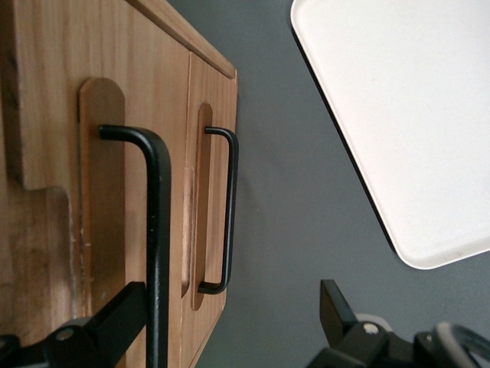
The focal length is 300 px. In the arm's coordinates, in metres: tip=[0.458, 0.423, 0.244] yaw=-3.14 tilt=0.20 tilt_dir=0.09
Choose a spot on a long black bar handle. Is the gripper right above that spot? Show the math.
Long black bar handle: at (207, 287)
Where the gripper would land: (280, 194)
Offset right in the picture ≈ -0.064 m
Offset up in the picture ≈ -0.075 m
Picture right, in the arm's axes = (cos(yaw), sin(yaw)) = (cos(-3.14), sin(-3.14)) = (-1.000, -0.002)
Picture up, in the arm's axes = (-sin(yaw), cos(yaw)) = (0.002, -1.000)
Move = offset right × picture right + offset up × picture up = -0.064 × (-1.000, -0.002) + (-0.075) × (0.002, -1.000) = (0.064, 0.075) m
New position = tip + move = (0.458, 0.423) + (0.064, 0.075) = (0.522, 0.498) m
Length of the move = √(0.064² + 0.075²) = 0.099 m
Lined up (within 0.02 m)? 0.099 ≥ 0.02, so no
